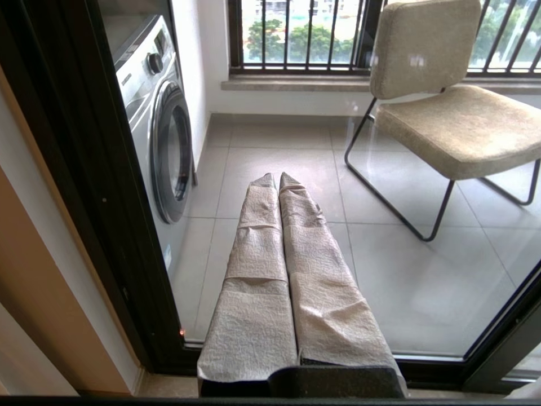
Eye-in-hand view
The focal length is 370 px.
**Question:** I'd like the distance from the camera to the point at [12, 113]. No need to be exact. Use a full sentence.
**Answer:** The point at [12, 113] has a depth from the camera of 0.5 m.

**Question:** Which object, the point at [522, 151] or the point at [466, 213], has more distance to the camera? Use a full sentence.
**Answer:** For the point at [522, 151] versus the point at [466, 213], the deeper object is the point at [466, 213].

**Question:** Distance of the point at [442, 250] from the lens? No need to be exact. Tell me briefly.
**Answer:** The point at [442, 250] sits 1.5 m from the camera.

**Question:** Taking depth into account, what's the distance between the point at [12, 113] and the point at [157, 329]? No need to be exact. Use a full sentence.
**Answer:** A string stretched from the point at [12, 113] to the point at [157, 329] would measure 0.7 m.

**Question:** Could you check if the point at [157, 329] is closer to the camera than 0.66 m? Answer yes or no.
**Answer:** No.

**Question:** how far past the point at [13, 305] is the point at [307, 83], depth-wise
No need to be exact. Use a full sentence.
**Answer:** Relative to the camera, the point at [307, 83] is deeper than the point at [13, 305] by 1.3 m.

